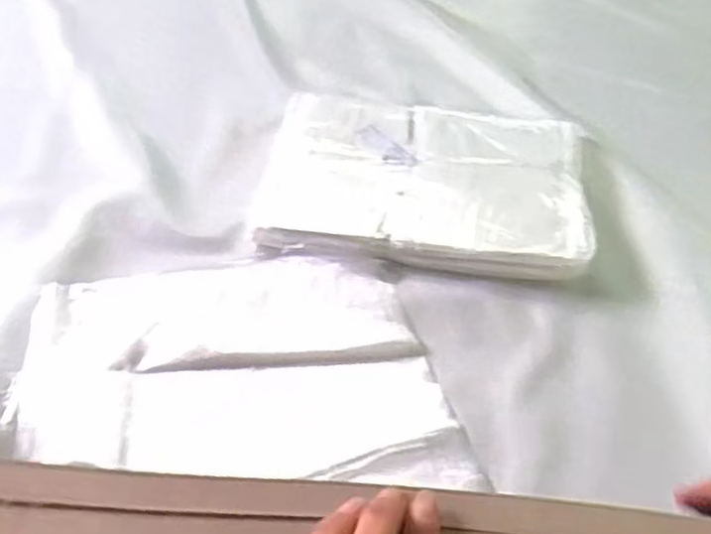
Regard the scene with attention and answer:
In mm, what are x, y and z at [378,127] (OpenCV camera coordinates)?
(25, -152, 744)

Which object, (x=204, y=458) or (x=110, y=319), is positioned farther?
(x=110, y=319)

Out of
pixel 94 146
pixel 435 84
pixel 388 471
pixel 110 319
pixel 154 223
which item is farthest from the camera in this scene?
pixel 435 84

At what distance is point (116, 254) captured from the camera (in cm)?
65.0

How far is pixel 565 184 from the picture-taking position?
2.248 ft

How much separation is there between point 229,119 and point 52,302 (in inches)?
11.96

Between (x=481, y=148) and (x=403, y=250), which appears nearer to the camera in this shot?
(x=403, y=250)

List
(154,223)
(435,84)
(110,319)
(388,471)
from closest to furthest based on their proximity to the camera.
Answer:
1. (388,471)
2. (110,319)
3. (154,223)
4. (435,84)

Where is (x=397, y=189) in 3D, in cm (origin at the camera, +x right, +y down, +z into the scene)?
(4.2, -7.8, 68.2)

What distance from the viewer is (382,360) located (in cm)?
60.5

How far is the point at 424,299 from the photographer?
0.637 metres

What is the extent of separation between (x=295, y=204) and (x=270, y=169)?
5.8 cm

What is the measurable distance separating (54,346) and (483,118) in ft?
1.618

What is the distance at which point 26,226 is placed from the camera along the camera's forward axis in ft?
2.248

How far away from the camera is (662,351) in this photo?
600 mm

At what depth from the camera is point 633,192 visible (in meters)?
0.716

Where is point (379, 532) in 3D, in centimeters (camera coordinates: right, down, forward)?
(0.9, 9.5, 24.6)

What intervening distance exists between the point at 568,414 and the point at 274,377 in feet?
0.826

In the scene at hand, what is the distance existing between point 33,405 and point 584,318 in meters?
0.483

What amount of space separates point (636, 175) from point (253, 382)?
45.7 cm

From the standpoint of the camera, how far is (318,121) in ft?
2.446

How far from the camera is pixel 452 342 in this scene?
613mm

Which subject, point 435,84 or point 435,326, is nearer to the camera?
point 435,326
